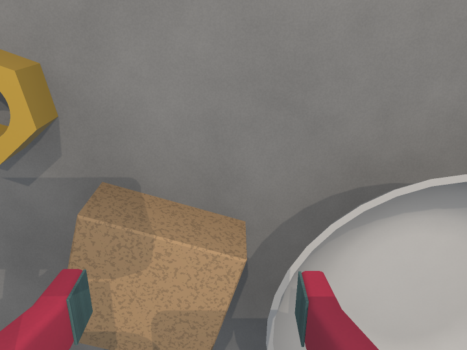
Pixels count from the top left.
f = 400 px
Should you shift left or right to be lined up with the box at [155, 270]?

left

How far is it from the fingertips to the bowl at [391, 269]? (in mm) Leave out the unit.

107

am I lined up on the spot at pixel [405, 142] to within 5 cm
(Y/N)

N

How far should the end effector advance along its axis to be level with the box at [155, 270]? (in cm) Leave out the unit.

2.1

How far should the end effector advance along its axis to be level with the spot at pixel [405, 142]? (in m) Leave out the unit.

0.053

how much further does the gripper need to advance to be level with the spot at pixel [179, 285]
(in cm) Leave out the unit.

2.1

